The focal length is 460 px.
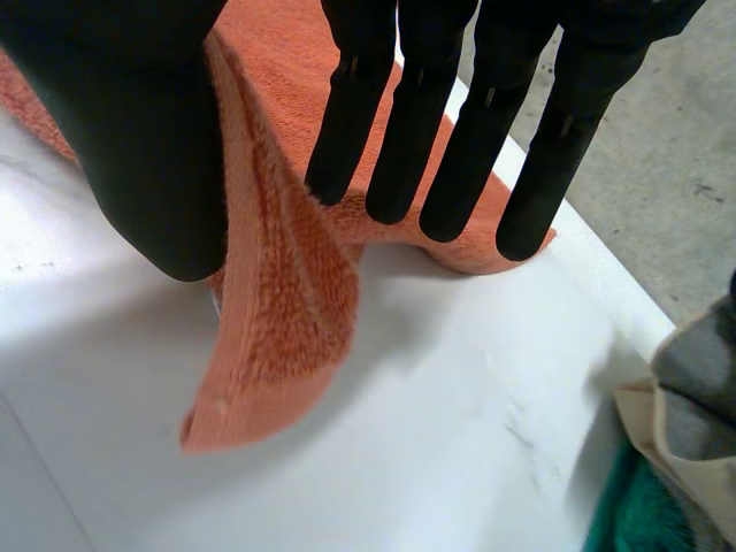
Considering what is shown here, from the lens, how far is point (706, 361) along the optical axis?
207 millimetres

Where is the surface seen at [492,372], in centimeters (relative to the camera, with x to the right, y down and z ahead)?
(6.4, 5.0, 22.6)

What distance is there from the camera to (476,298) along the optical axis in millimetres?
254

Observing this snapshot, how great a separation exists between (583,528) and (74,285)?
0.22 metres

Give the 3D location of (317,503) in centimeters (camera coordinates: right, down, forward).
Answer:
(-1.4, 6.9, 13.5)

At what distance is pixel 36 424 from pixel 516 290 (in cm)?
25.6

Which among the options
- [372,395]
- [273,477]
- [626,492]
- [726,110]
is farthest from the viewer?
[726,110]

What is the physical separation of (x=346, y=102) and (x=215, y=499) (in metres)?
0.12

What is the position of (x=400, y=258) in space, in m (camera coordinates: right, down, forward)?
(0.019, -0.007, 0.230)

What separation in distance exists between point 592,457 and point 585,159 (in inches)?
15.06

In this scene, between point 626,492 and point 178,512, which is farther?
point 626,492

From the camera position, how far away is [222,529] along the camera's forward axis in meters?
0.12

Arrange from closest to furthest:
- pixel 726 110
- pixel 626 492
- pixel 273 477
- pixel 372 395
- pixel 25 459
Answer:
1. pixel 25 459
2. pixel 273 477
3. pixel 372 395
4. pixel 626 492
5. pixel 726 110

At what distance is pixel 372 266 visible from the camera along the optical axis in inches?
8.38

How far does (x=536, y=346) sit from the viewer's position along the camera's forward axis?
26.5 cm

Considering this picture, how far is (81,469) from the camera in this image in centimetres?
10.5

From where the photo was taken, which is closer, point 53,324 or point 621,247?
point 53,324

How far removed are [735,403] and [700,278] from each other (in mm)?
350

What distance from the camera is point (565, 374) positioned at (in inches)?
10.45

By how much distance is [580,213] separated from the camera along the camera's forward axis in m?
0.53

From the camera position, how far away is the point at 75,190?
143 mm

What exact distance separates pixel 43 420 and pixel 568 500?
0.684ft
